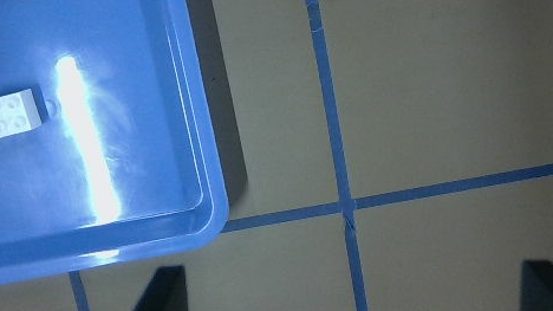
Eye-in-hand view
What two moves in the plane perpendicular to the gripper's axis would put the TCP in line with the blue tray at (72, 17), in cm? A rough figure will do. 21 centimetres to the left; 7 centimetres up
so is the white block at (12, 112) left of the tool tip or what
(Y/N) Y
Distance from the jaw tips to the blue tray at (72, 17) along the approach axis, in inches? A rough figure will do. 12 inches
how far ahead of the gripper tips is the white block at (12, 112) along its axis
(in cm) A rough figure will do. 28 centimetres
